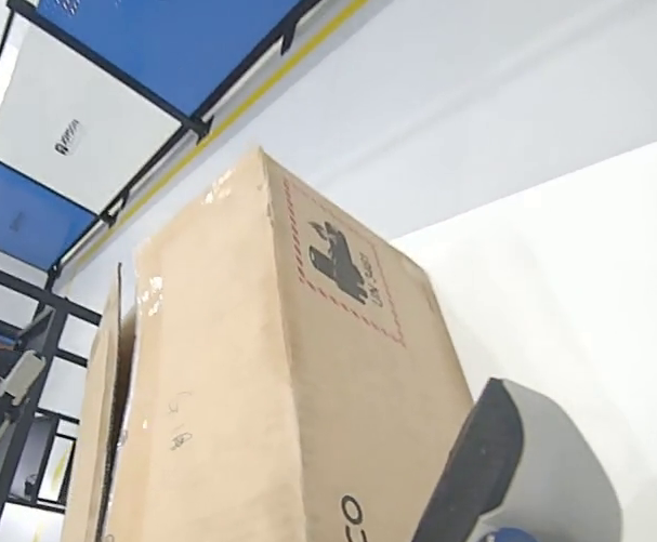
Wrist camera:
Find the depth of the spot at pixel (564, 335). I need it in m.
0.320

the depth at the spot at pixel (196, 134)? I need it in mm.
3241

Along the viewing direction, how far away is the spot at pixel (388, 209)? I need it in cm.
162.0

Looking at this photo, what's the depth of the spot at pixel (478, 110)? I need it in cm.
152.9

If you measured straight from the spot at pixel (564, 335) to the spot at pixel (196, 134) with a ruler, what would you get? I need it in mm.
3174

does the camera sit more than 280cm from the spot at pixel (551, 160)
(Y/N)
N

